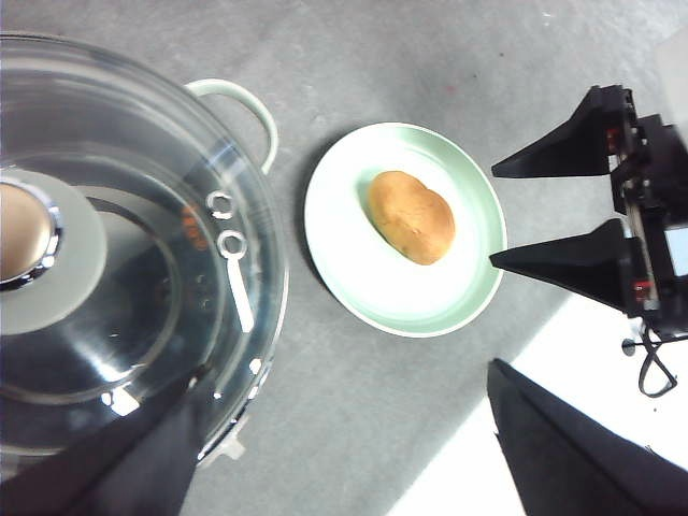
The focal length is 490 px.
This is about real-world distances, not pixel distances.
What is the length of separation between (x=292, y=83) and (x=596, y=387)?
1.410 feet

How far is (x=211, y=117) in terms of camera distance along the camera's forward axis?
11.01 inches

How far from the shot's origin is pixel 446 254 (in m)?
0.447

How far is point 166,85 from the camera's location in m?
0.272

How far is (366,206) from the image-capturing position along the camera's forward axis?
0.465 metres

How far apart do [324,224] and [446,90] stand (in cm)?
21.6

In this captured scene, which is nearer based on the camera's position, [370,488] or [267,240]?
[267,240]

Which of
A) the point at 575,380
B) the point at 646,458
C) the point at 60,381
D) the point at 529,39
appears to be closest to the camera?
the point at 646,458

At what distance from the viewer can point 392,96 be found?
19.97 inches

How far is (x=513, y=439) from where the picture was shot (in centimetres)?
10.9

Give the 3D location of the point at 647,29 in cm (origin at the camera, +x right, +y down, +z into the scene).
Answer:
(40.4, -31.8, 68.3)

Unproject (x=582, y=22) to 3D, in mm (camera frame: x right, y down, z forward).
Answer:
(291, -306, 637)

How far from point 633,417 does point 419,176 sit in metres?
0.334

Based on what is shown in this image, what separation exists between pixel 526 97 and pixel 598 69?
0.134 m

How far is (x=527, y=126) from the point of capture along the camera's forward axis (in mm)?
562

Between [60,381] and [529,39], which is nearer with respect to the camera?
[60,381]

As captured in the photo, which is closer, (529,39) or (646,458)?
(646,458)

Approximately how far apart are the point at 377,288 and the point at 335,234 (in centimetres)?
6.3

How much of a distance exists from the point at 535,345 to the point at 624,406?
0.390 ft

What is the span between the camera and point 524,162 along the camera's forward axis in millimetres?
299

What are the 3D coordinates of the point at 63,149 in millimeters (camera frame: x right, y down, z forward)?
(-175, -64, 292)

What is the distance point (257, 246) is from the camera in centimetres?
27.4

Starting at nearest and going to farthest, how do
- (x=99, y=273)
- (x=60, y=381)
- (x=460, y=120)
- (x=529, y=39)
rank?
(x=99, y=273), (x=60, y=381), (x=460, y=120), (x=529, y=39)
